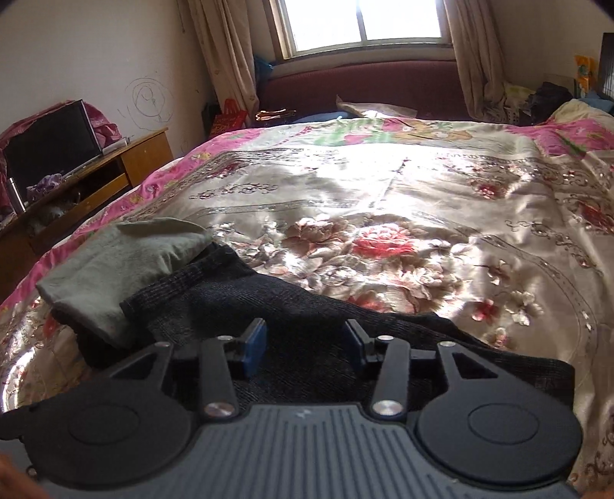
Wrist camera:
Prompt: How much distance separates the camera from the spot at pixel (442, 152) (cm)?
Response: 68

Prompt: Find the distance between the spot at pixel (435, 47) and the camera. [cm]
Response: 155

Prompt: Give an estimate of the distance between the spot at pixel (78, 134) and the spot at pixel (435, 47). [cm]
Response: 255

